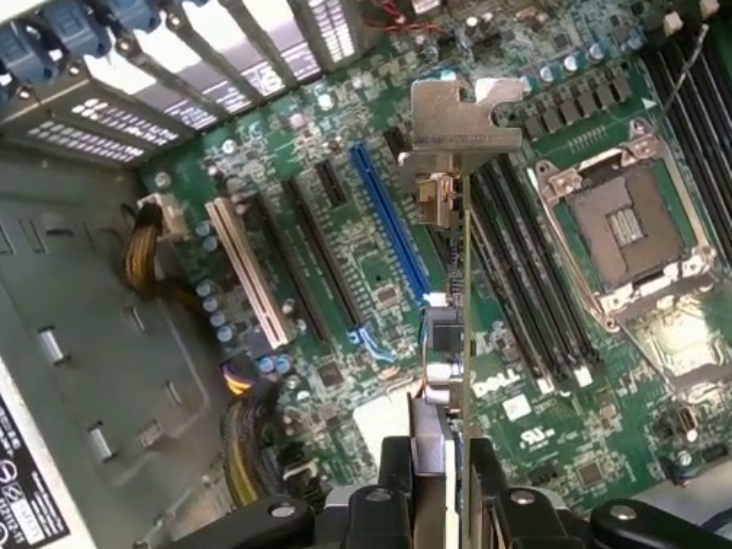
Is the surface at (305, 378) in front of the GPU at (458, 360), as seen from the camera? Reply YES or NO. -> NO
what depth is the surface at (138, 238) at
I need it in centimeters. No need to be exact. Reply in plain English. -> 26 cm.
Give me the depth of the surface at (729, 253). I need it in centimeters. No need to be exact. Reply in plain English. -> Somewhere near 30 cm.
